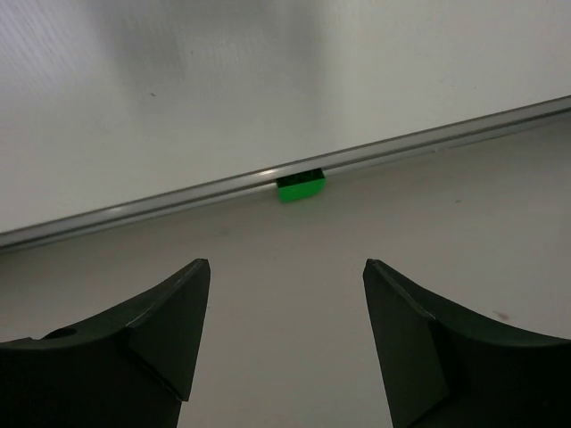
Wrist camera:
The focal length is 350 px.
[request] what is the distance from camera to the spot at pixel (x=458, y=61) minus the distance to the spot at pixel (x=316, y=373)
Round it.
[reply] 4cm farther.
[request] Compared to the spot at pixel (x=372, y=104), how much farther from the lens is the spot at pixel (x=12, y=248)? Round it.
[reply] Just about 5cm.
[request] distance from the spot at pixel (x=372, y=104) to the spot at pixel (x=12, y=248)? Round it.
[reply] About 35cm.
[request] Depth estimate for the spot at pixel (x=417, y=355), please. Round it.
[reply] It's 9cm away.
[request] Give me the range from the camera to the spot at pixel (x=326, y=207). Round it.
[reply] The spot at pixel (x=326, y=207) sits about 32cm away.
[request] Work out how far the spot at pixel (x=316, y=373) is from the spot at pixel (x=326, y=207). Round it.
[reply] Roughly 15cm in a straight line.
